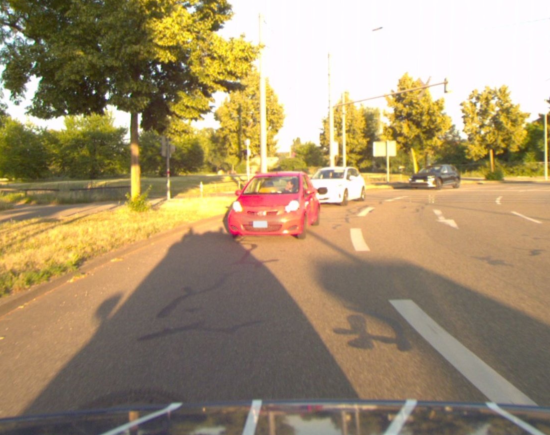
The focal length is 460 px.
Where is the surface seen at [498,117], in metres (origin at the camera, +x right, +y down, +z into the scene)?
(20.41, -9.29, 41.93)

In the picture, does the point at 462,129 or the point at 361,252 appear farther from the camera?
the point at 462,129

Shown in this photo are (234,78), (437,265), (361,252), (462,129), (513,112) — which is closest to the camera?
(437,265)

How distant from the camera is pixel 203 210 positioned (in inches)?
655

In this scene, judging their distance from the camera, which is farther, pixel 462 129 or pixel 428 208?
pixel 462 129

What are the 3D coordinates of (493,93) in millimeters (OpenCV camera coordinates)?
(20565, -11790, 42946)

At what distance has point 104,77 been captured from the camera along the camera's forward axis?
11476 mm

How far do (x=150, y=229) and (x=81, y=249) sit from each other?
288 cm

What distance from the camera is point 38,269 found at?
7.19m

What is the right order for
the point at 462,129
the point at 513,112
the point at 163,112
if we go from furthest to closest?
the point at 462,129 > the point at 513,112 > the point at 163,112

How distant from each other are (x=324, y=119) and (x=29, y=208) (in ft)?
106

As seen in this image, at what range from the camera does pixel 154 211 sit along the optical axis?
16800mm

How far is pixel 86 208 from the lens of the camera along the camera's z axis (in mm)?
19246

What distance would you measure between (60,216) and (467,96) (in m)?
41.2

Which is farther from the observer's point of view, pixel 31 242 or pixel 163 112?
pixel 163 112

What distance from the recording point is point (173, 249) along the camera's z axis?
9.64 meters

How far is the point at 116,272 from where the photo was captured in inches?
300

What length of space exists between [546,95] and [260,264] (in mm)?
45234

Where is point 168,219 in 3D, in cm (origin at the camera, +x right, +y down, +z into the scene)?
(-320, 2, 1359)

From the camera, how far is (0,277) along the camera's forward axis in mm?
6968

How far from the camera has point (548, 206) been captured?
16.5m

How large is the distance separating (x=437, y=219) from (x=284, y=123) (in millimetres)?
24649

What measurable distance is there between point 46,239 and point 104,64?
4630 mm
